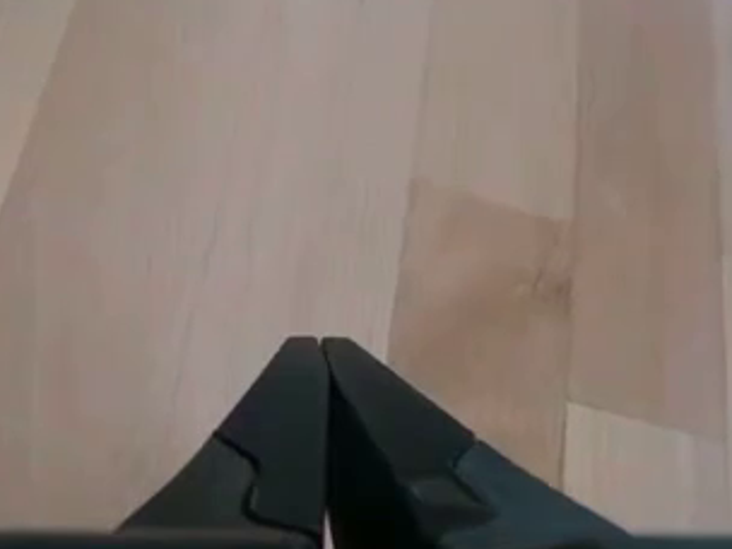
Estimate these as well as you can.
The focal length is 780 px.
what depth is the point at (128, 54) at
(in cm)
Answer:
It's about 18.2 cm away.
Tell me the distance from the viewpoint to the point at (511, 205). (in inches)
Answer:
8.4 in or so.
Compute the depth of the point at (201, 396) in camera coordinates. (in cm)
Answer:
The point at (201, 396) sits about 16.3 cm away.
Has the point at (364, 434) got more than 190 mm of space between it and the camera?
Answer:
no
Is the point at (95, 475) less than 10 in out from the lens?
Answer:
yes
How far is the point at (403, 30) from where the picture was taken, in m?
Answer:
Its depth is about 0.218 m.
